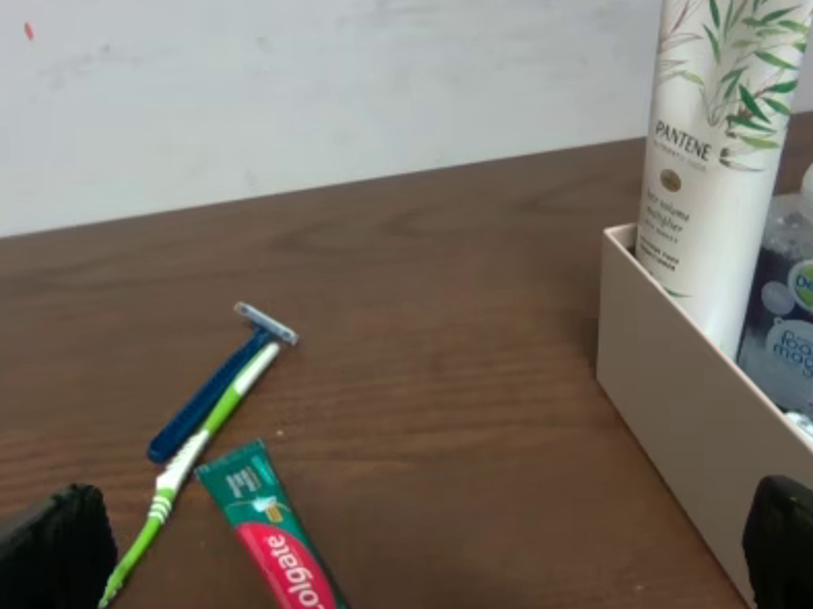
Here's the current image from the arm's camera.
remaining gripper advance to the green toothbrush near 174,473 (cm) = 18
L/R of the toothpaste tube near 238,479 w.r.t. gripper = left
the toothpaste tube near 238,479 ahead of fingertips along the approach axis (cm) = 17
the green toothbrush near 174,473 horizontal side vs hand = left
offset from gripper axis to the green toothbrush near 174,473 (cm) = left 11 and down 15
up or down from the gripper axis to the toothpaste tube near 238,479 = down
